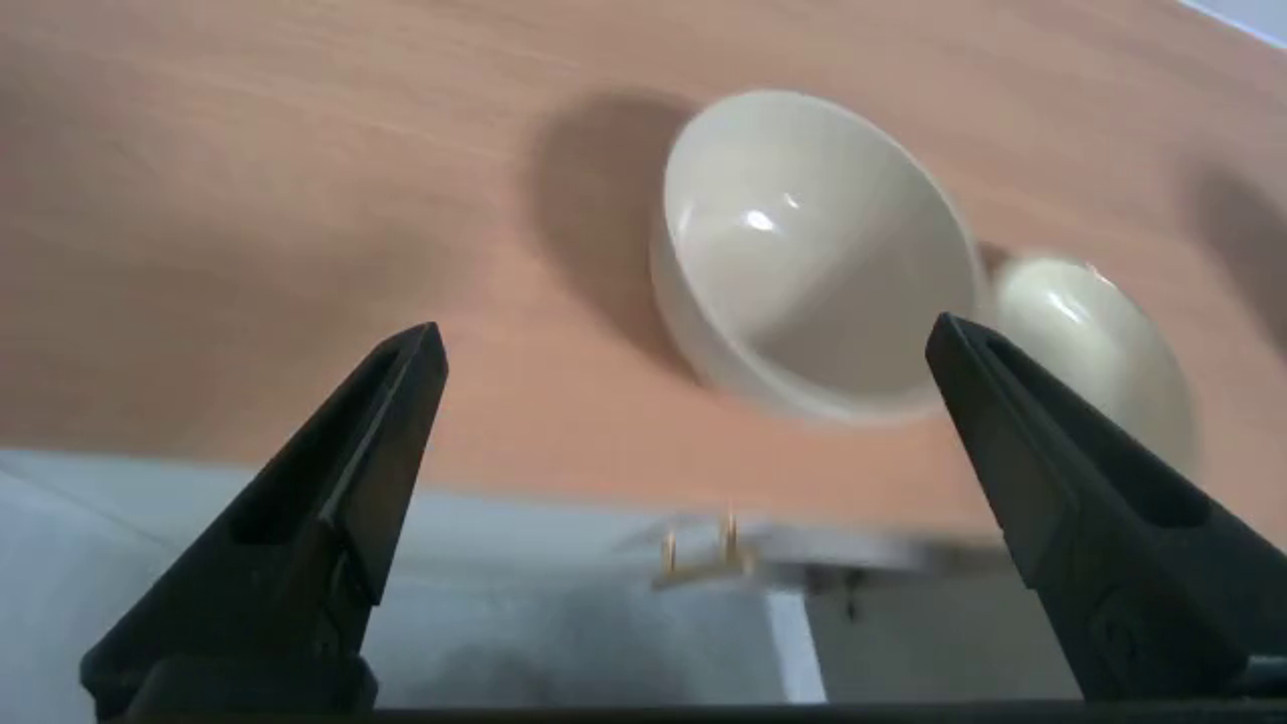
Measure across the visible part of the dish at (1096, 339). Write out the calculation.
True size ≈ 13.7 cm
Endpoints: (1003, 266), (1193, 415)
Size in pixels = √((1193 − 1003)² + (415 − 266)²) = 241 px
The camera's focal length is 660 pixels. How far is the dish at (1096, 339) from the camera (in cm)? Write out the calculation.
Depth = focal length × true size ÷ size in pixels = 660 × 13.7 ÷ 241 = 37.5 cm
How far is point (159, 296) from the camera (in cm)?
19.5
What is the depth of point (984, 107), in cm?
45.2
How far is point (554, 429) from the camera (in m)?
0.226
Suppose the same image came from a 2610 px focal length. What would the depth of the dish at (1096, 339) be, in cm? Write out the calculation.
Depth = focal length × true size ÷ size in pixels = 2610 × 13.7 ÷ 241 = 148.4 cm
